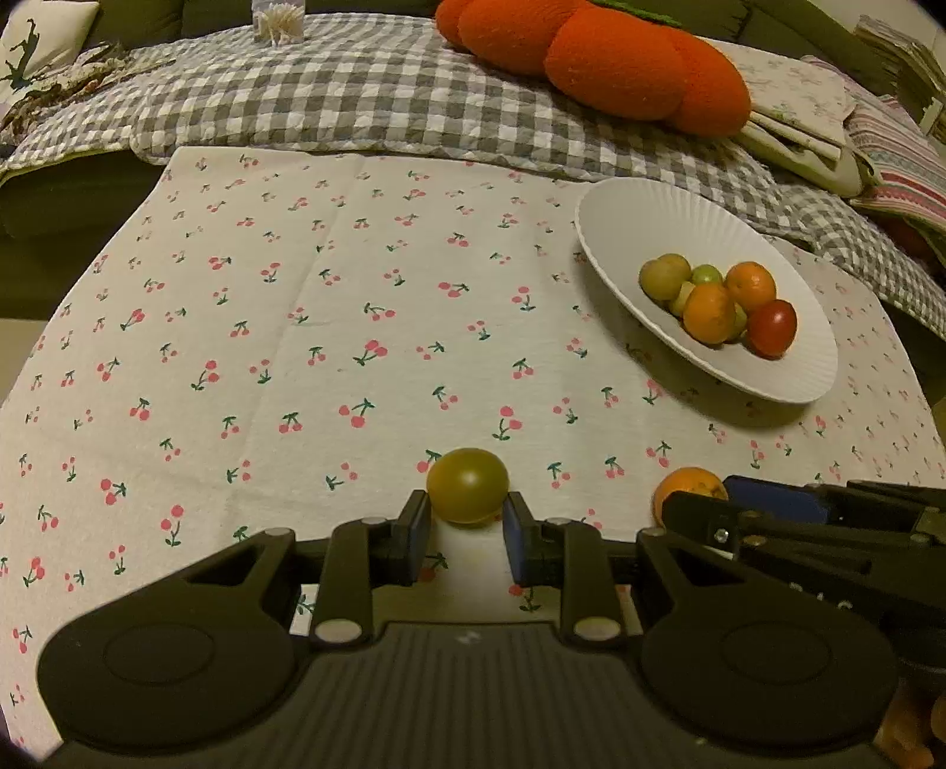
> gripper aperture needed for the yellow-green tomato?
1.2 inches
> between the big orange plush cushion and the cherry-print cloth which is further from camera
[A] the big orange plush cushion
[B] the cherry-print cloth
[A] the big orange plush cushion
> What's the camera depth reading for the yellow-green tomato?
[A] 1.4 inches
[B] 12.6 inches
[C] 2.9 inches
[D] 6.0 inches
[D] 6.0 inches
> In terms of distance to the camera, which is greater: the grey checked blanket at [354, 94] or the white ribbed plate?
[A] the white ribbed plate
[B] the grey checked blanket
[B] the grey checked blanket
